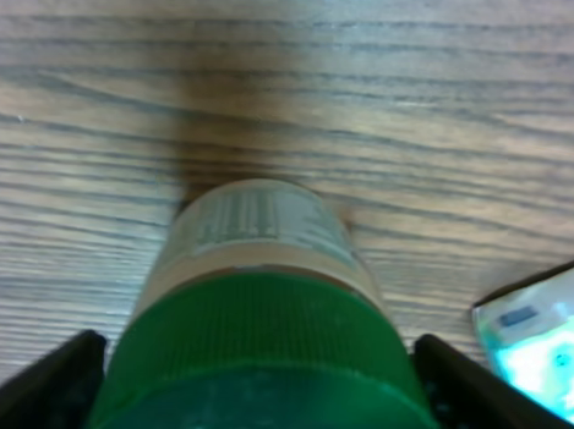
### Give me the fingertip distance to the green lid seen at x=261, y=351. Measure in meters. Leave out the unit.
0.04

